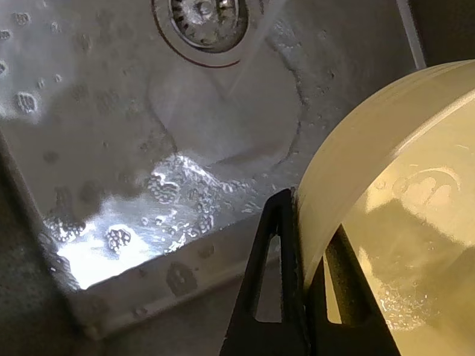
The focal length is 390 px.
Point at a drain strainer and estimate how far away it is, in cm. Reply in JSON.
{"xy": [210, 21], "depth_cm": 40.8}
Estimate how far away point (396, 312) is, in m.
0.170
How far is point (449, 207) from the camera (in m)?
0.163
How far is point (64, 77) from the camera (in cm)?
37.3
